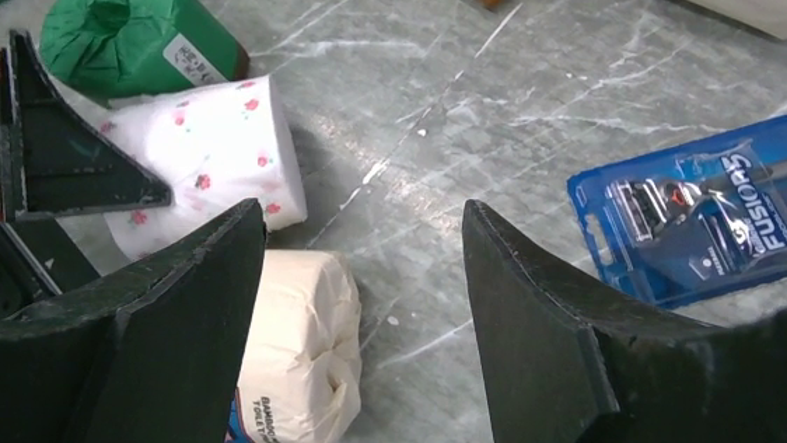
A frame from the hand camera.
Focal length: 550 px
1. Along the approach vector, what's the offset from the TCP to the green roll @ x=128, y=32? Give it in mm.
222 millimetres
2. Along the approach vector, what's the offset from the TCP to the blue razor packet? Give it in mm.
111 millimetres
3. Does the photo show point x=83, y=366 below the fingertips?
Yes
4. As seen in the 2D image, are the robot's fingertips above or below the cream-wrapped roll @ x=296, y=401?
Above
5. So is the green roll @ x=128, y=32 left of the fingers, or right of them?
Left
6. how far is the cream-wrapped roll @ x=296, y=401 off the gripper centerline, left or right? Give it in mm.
Left 38 millimetres
